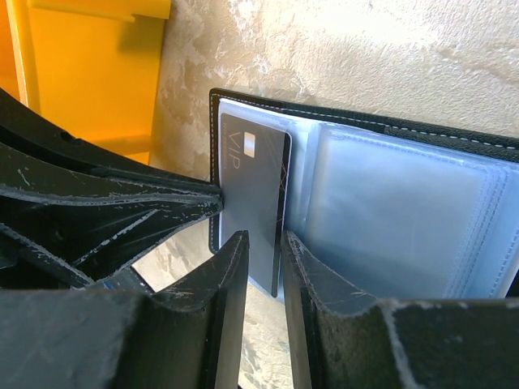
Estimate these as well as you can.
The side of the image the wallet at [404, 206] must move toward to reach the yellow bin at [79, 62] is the left.
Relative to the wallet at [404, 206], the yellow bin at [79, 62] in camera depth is farther.
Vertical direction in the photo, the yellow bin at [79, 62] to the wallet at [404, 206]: down.
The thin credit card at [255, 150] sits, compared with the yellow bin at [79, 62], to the right in the photo.
